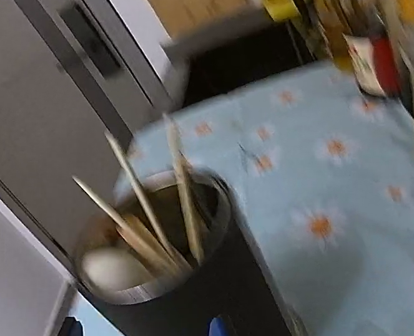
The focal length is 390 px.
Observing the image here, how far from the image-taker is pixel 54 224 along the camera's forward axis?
5.504 feet

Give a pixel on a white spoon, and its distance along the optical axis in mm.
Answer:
(109, 268), 219 mm

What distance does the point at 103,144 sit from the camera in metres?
1.423

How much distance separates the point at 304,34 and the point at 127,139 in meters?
0.790

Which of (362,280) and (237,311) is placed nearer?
(237,311)

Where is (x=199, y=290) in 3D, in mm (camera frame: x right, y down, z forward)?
(-3, 61, 184)

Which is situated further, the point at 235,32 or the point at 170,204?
the point at 235,32

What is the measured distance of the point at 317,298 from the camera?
12.40 inches

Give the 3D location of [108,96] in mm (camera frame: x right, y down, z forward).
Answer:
(-333, -255, 1298)

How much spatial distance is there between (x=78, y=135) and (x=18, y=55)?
38.2 centimetres

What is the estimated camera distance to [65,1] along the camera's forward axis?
1.096m

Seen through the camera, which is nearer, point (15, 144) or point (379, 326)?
point (379, 326)

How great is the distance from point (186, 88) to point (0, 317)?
4.214ft

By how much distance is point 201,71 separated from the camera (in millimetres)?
1059

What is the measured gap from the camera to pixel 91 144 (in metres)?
1.421

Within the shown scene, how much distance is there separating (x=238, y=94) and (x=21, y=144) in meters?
1.071

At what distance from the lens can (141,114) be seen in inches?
52.65

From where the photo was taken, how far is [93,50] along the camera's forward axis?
1.190 metres
